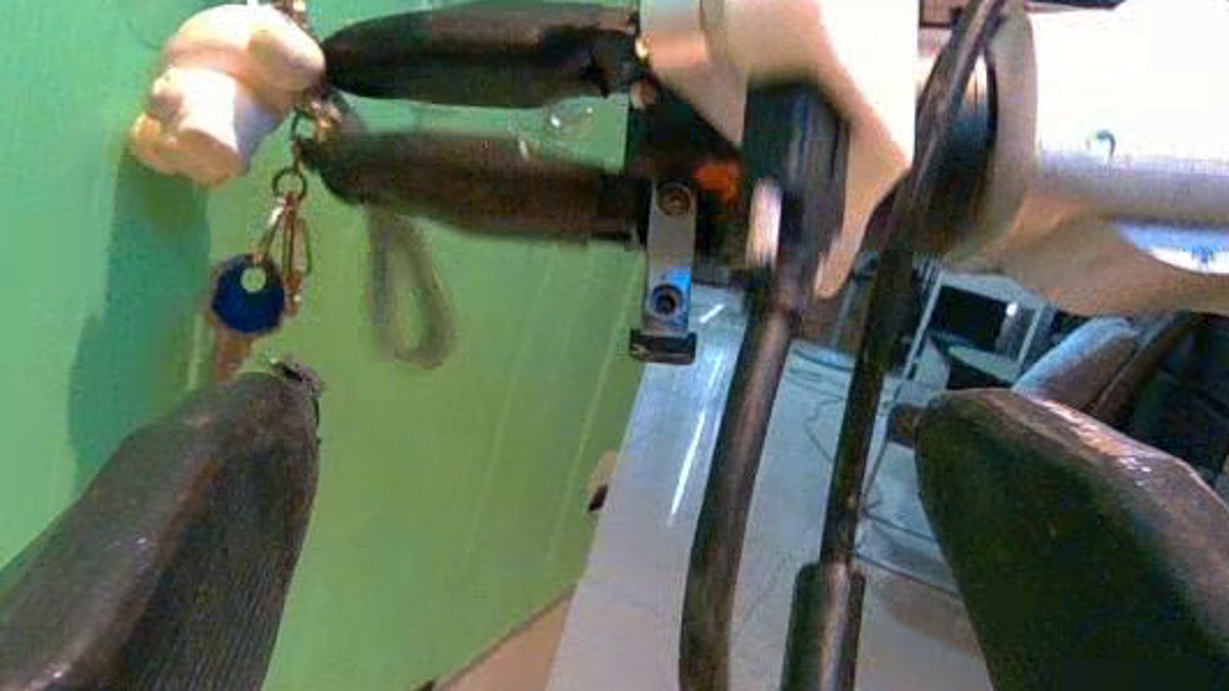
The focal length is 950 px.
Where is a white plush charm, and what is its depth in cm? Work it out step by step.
Location: (243, 65)
Opposite edges: (166, 47), (268, 133)
Size in pixels = √((268 − 166)² + (133 − 47)²) = 133 px
Actual size ≈ 2.8 cm
Distance from the camera = focal length × actual size ÷ size in pixels = 950 × 2.8 ÷ 133 = 20.0 cm
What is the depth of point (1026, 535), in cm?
8.4
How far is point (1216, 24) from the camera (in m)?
0.191
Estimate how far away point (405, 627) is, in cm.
44.4
